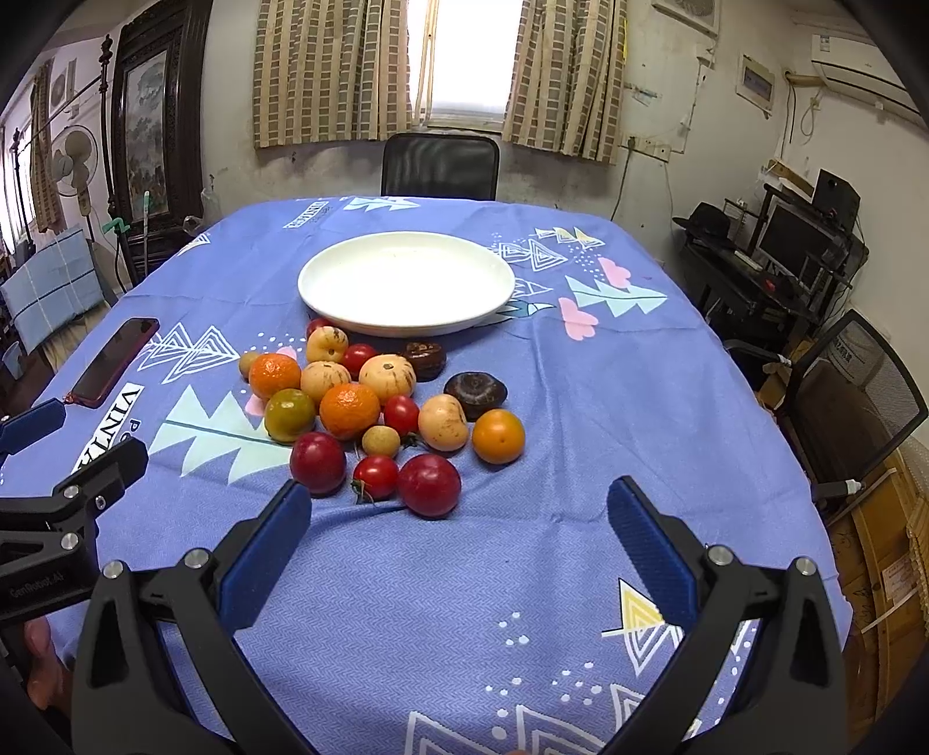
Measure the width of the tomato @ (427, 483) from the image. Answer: Around 4 cm
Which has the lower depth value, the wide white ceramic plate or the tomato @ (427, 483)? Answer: The tomato
